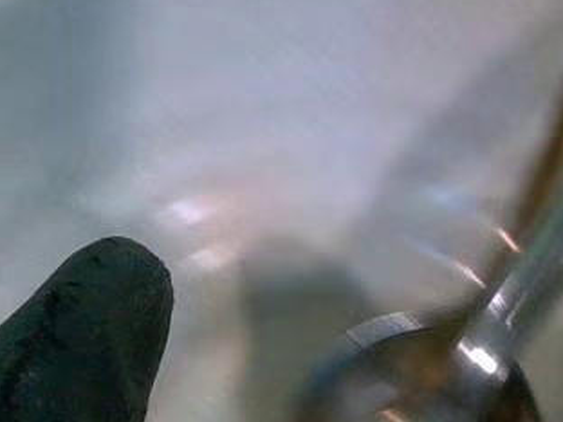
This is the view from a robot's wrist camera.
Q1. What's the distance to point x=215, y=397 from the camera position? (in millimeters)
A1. It's 129 millimeters away.

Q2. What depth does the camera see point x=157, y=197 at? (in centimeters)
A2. Approximately 14.3 centimeters.

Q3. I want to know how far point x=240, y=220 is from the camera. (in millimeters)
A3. The depth is 143 millimeters.

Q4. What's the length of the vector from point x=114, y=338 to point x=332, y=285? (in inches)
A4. Close to 2.4 inches.

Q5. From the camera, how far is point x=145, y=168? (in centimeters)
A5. Somewhere near 14.2 centimeters.

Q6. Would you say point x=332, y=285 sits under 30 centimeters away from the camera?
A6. Yes.

